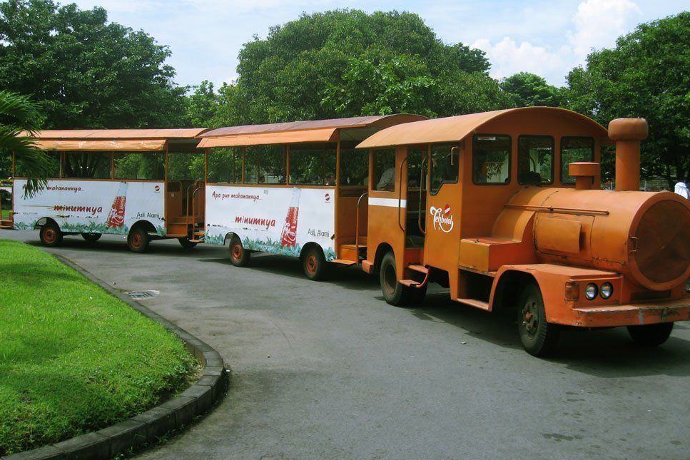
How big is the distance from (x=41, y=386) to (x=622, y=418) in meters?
4.31

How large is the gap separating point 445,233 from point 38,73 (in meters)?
23.2

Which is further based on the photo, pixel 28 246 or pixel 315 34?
pixel 315 34

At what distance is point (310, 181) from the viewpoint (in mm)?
13516

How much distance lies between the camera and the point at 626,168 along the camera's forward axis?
7607mm

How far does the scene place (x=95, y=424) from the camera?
16.1ft

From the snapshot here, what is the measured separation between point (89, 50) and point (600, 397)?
1112 inches

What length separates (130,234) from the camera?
17685mm

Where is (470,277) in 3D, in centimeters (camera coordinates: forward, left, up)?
(881, -152, -58)

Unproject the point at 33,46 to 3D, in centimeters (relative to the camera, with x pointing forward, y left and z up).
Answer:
(2777, 1186, 702)

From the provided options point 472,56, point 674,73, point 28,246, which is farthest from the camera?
point 472,56

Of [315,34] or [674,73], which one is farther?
[315,34]

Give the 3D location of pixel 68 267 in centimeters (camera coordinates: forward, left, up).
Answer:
(1247, 472, -65)

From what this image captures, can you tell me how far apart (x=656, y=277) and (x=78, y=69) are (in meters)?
26.5

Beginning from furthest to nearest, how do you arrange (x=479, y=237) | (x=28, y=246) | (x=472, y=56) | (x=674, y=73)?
(x=472, y=56), (x=674, y=73), (x=28, y=246), (x=479, y=237)

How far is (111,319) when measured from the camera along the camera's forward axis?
7693mm

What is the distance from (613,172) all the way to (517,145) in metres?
19.0

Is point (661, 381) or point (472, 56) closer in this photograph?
point (661, 381)

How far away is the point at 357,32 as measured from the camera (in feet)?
84.6

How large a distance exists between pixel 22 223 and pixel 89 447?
50.9 ft

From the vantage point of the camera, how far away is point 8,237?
2052 centimetres

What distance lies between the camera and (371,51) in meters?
22.9

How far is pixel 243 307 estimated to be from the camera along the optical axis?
33.8ft
